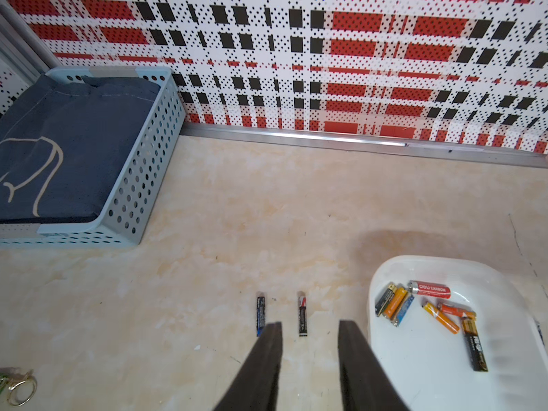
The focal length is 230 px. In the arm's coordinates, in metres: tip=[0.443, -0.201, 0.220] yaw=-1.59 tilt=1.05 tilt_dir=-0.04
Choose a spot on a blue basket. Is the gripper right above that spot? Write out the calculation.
Blue basket: at (136, 177)
Going straight down, the gripper lands at: (303, 355)
Offset right in the picture ≈ -0.237 m
Offset up in the picture ≈ 0.197 m
Picture right, in the arm's axes = (cos(yaw), sin(yaw)) = (cos(-1.59), sin(-1.59)) = (-0.019, -1.000)
Picture up, in the arm's axes = (-sin(yaw), cos(yaw)) = (1.000, -0.019)
Move = offset right × picture right + offset up × picture up = -0.237 × (-0.019, -1.000) + 0.197 × (1.000, -0.019) = (0.202, 0.233) m
New position = tip + move = (0.443, -0.201) + (0.202, 0.233) = (0.645, 0.032) m
Distance to move = √(0.202² + 0.233²) = 0.308 m
Lined up (within 0.02 m)? 0.308 ≥ 0.02, so no
